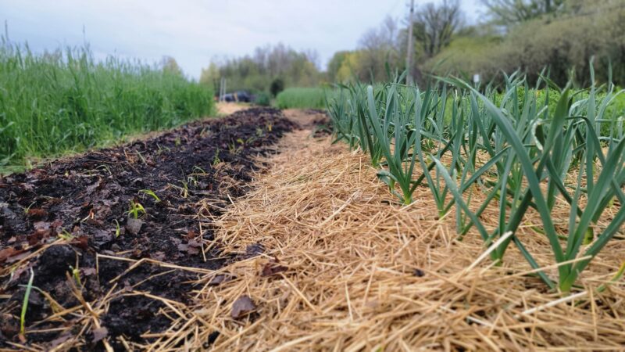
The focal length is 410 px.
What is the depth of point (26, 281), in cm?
43.6
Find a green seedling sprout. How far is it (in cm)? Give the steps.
Location: (26, 303)
Opposite edges: (20, 334), (31, 267)
Apparent size = sqrt((31 - 20)**2 + (334 - 267)**2) = 68 px
True size ~ 7.0 cm
Depth = focal length * true size / apparent size = 410 * 7.0 / 68 = 42.2 cm
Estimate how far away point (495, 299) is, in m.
0.41
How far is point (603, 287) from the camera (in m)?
0.41
